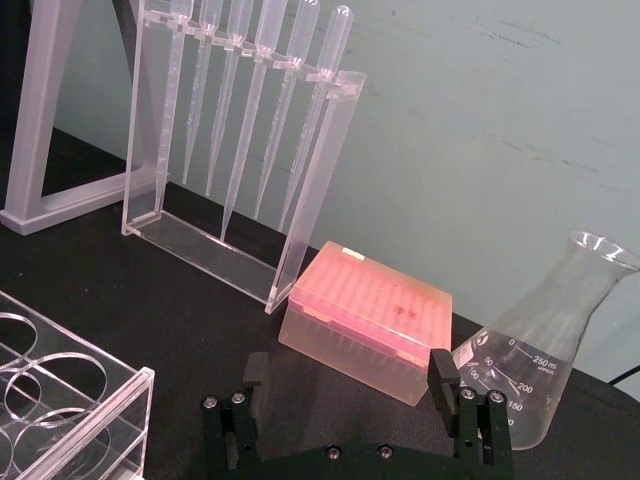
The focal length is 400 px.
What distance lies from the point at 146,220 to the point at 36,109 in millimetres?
118

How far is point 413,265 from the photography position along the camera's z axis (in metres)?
0.722

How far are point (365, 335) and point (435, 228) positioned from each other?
0.456m

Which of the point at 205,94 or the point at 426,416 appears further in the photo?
the point at 205,94

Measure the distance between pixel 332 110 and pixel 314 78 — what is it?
24 millimetres

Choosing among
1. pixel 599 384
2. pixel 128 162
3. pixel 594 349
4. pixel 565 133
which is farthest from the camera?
pixel 594 349

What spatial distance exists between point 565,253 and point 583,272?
16 mm

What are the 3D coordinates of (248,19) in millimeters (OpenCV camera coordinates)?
(-48, -150, 265)

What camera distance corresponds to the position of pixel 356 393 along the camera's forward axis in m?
0.269

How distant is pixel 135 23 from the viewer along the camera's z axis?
31.2 cm

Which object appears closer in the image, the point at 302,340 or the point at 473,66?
the point at 302,340

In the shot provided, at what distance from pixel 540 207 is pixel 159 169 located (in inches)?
21.87

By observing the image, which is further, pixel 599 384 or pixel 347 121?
pixel 599 384

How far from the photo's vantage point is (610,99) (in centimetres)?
52.7

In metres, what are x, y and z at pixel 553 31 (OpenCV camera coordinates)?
(0.311, -0.278, 0.517)

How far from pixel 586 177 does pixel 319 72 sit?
20.09 inches

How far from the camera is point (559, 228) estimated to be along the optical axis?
61.5cm

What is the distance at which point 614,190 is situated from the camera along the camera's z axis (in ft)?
1.869

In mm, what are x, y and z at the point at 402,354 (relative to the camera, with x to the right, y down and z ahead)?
(55, 75, 261)

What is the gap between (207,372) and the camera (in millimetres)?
250

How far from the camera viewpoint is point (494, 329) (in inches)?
10.87

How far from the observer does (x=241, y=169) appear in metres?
0.309

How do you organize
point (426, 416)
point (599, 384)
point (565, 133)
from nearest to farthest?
point (426, 416) → point (599, 384) → point (565, 133)
